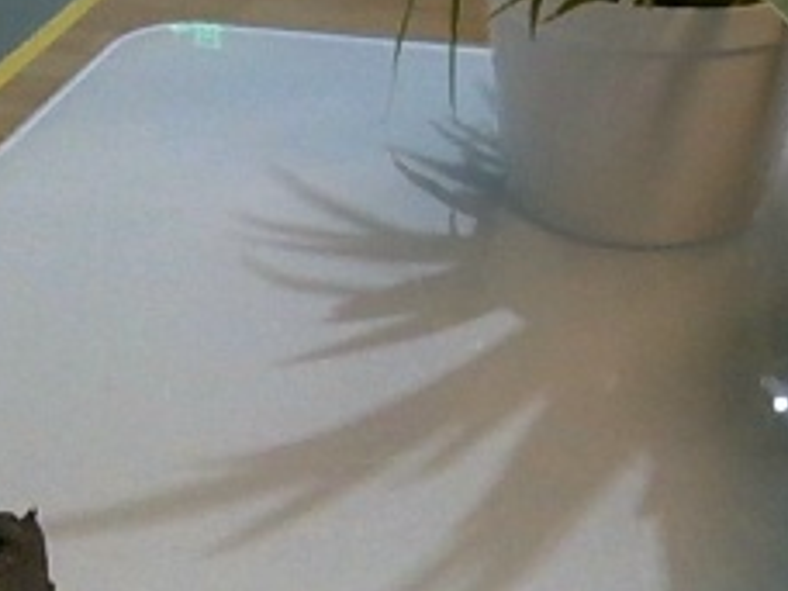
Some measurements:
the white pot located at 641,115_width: 13.8 centimetres
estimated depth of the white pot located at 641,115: 63.2 centimetres
